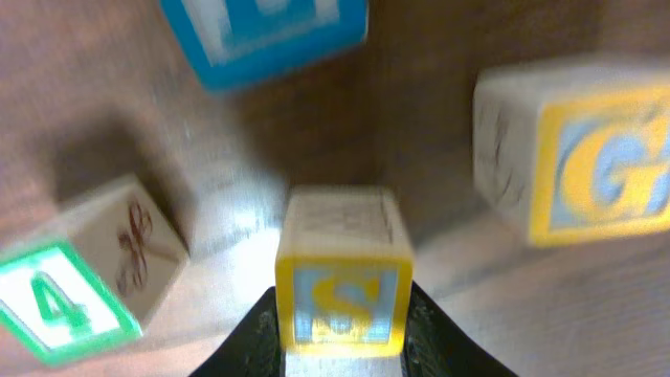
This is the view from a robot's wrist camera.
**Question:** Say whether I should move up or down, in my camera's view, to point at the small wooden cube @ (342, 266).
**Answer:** up

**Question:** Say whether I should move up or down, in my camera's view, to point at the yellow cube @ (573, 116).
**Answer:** up

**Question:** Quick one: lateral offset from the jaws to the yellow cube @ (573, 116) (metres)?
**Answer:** right by 0.043 m

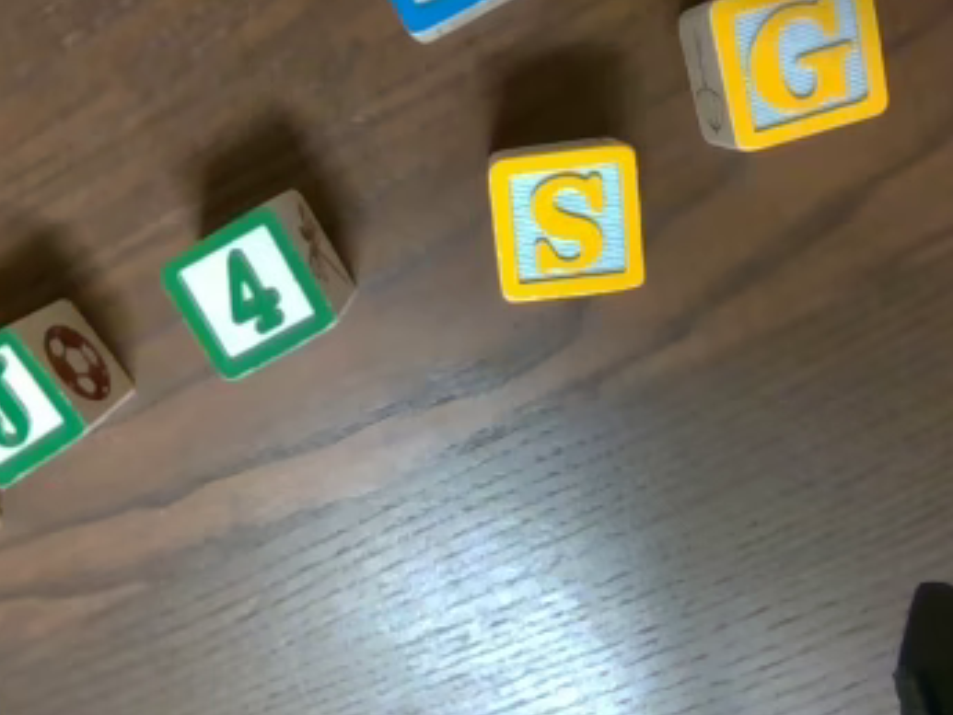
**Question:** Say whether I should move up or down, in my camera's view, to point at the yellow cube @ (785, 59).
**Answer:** up

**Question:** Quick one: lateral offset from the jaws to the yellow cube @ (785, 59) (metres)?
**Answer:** right by 0.071 m

